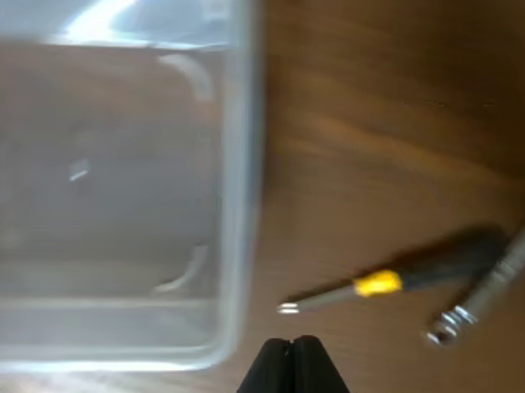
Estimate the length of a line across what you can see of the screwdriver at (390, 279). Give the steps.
Actual size: about 15.1 cm
Opposite edges: (290, 313), (508, 240)
Apparent size = sqrt((508 - 290)^2 + (313 - 240)^2) = 230 px
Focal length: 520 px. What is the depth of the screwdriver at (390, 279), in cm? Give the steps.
Distance = focal length * actual size / apparent size = 520 * 15.1 / 230 = 34.1 cm
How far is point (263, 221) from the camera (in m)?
0.329
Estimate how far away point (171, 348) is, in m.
0.319
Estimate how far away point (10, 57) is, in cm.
31.9
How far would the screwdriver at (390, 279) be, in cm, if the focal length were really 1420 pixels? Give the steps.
Distance = focal length * actual size / apparent size = 1420 * 15.1 / 230 = 93.2 cm
